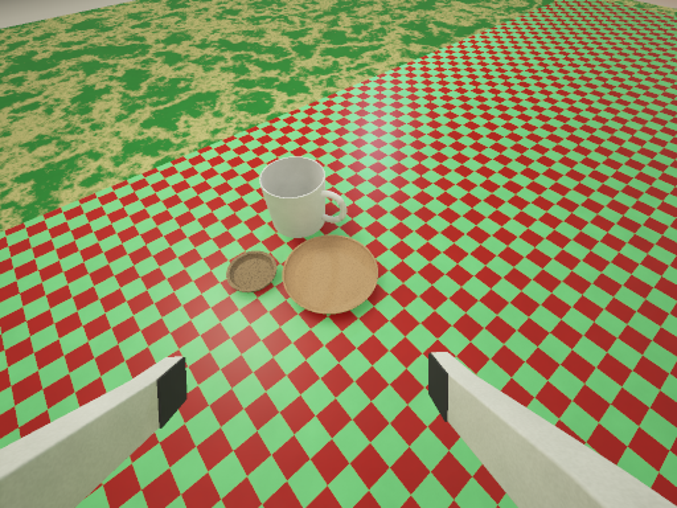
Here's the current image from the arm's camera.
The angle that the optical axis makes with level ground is 52 degrees.
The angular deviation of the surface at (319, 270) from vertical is 90 degrees.
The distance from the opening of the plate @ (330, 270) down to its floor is 1.1cm.
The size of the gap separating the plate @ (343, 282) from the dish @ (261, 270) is 1.0cm.
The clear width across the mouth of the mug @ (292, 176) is 9.2cm.
